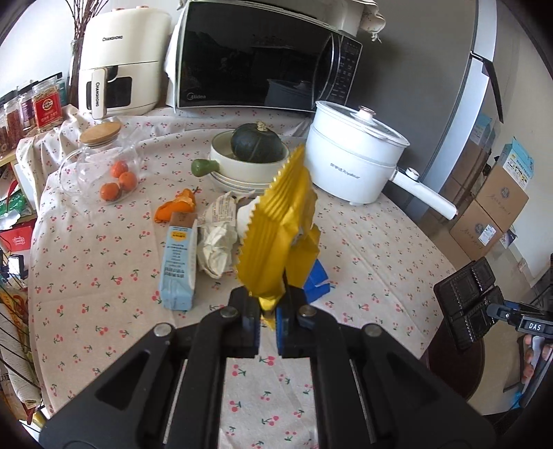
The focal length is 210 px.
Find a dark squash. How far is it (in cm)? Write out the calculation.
Location: (254, 142)
Edges: (231, 148), (279, 139)
Size in the image = sqrt((279 - 231)^2 + (148 - 139)^2) = 49 px
Physical size: about 9.1 cm
Depth = focal length * physical size / size in the image = 210 * 9.1 / 49 = 39.0 cm
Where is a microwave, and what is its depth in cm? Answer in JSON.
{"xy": [233, 52], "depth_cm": 33.2}
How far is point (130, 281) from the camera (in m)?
0.23
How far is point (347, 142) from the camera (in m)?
0.37
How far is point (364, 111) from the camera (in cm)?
39.2
